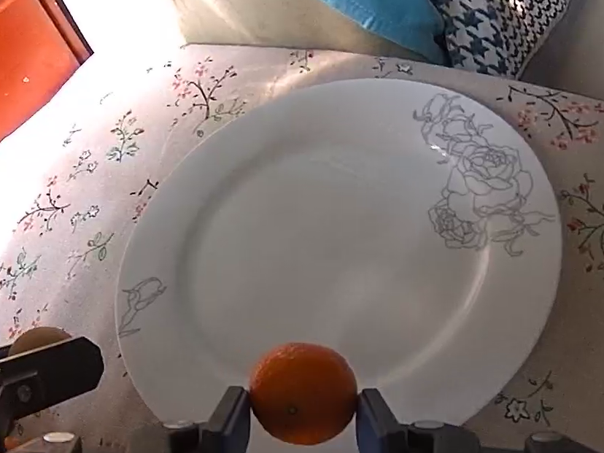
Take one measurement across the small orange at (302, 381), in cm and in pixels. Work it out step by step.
Physical size ≈ 2.8 cm
Edge pixels: (302, 342), (302, 446)
Size in the image = 446 - 342 = 104 px
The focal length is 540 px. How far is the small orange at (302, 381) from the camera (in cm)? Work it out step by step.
Distance from the camera = focal length × physical size / size in the image = 540 × 2.8 / 104 = 14.5 cm
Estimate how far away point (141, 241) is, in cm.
27.0
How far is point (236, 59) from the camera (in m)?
0.348
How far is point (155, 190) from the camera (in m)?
0.312
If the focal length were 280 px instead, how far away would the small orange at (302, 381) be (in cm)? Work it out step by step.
Distance from the camera = focal length × physical size / size in the image = 280 × 2.8 / 104 = 7.5 cm
